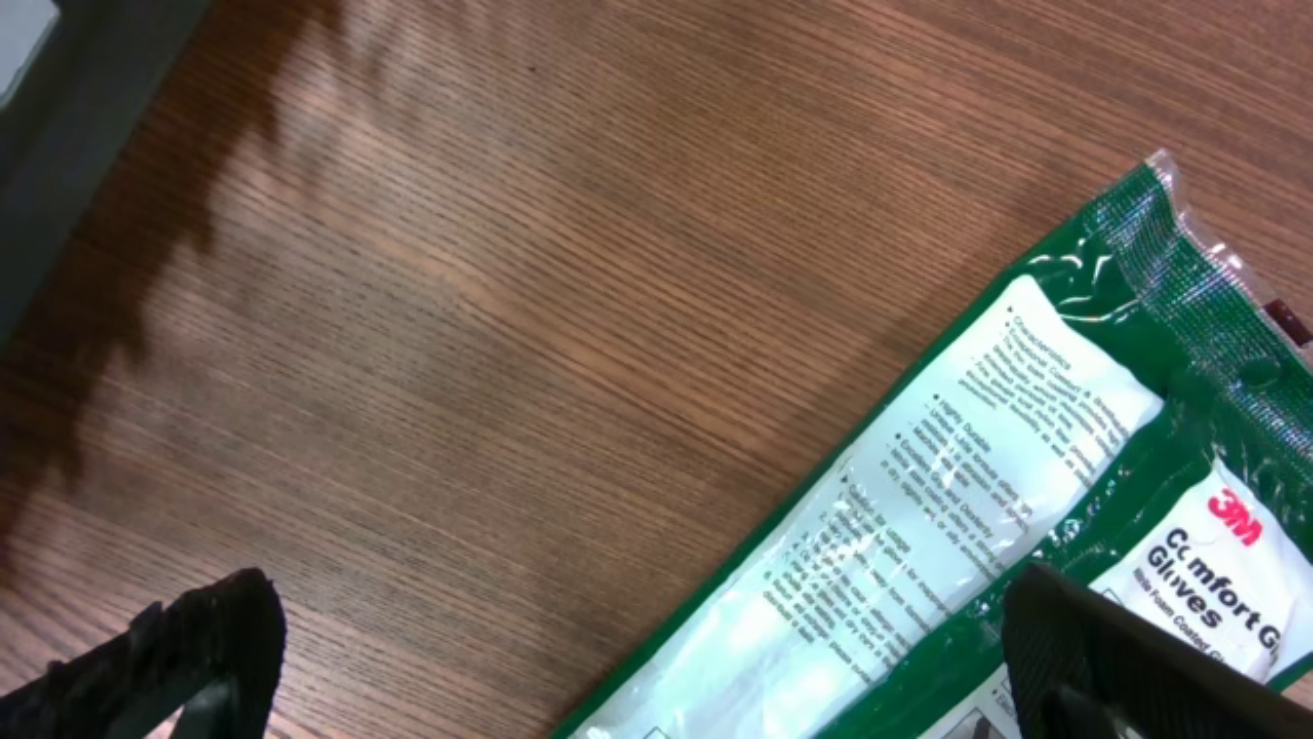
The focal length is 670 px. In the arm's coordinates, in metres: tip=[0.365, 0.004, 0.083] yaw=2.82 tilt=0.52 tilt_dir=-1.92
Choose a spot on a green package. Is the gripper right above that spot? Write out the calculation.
Green package: at (1088, 440)
Going straight down, the gripper lands at: (648, 511)
Error right in the picture: about 0.118 m
Error up in the picture: about 0.021 m
Picture right, in the arm's axes = (cos(yaw), sin(yaw)) = (cos(2.82), sin(2.82)) = (-0.949, 0.316)
Picture up, in the arm's axes = (-sin(yaw), cos(yaw)) = (-0.316, -0.949)
Move = error right * picture right + error up * picture up = 0.118 * (-0.949, 0.316) + 0.021 * (-0.316, -0.949) = (-0.119, 0.017) m
Target = tip + move = (0.365, 0.004) + (-0.119, 0.017) = (0.246, 0.021) m
Distance to move = sqrt((-0.119)^2 + 0.017^2) = 0.120 m
Lined up (within 0.02 m)? 0.120 >= 0.02, so no
